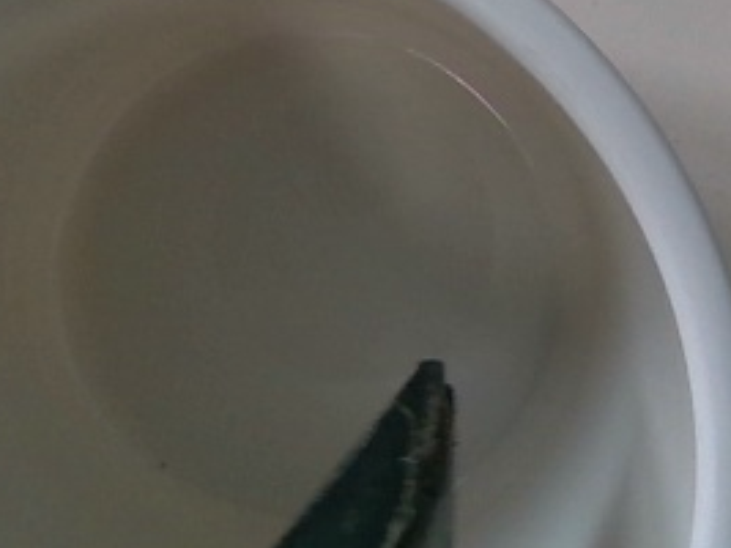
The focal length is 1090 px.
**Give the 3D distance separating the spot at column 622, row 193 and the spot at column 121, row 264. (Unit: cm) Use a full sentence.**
distance from the spot at column 622, row 193 to the spot at column 121, row 264 is roughly 10.9 cm

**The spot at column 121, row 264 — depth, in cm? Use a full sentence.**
From the lens, the spot at column 121, row 264 is about 17.3 cm away.

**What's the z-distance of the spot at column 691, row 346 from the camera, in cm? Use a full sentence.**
The camera is separated from the spot at column 691, row 346 by 7.9 cm.

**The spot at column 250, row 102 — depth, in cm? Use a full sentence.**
The range from the camera to the spot at column 250, row 102 is 16.9 cm.

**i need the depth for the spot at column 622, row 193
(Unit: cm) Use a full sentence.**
From the viewpoint of this photo, the spot at column 622, row 193 is 7.9 cm away.

